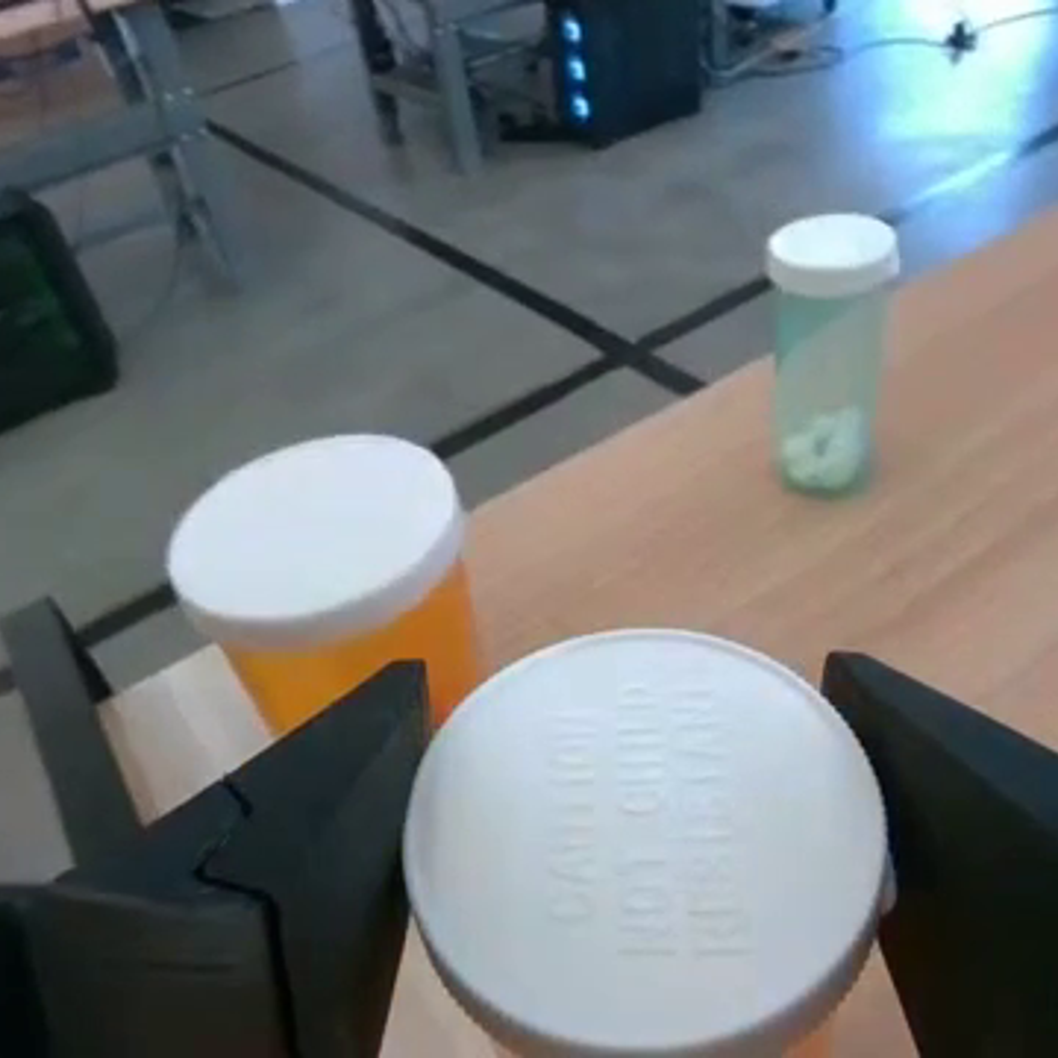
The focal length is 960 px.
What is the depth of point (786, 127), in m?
3.020
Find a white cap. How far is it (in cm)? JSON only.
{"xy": [650, 833], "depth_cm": 8.2}
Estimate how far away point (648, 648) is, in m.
0.099
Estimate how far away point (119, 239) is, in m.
3.072
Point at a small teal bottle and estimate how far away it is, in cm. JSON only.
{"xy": [833, 263], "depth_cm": 19.5}
